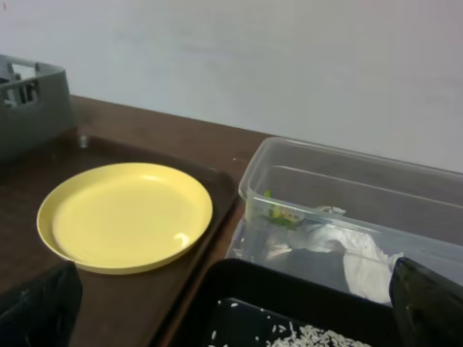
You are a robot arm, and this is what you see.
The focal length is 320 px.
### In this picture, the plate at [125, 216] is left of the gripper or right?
Left, as far as I can tell.

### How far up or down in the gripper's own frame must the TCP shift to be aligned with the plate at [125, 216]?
Move 12.5 cm down.

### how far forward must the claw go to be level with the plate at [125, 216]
Around 23.7 cm forward.

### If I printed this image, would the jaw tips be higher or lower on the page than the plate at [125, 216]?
The jaw tips are lower in the image.

